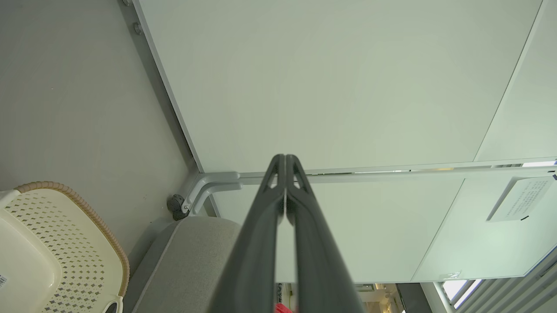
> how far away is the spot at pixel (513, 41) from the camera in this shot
Around 57.6 centimetres.
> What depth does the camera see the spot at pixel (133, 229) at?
Around 64.0 centimetres.
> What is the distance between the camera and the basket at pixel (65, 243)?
Around 39.9 centimetres.
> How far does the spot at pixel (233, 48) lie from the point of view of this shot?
Around 64.9 centimetres.
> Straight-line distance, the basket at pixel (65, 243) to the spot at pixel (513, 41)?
Around 122.7 centimetres.
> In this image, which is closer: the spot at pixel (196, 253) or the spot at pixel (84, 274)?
The spot at pixel (84, 274).
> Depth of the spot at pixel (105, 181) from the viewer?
Around 55.7 centimetres.
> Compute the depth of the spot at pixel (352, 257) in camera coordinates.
Around 127.8 centimetres.
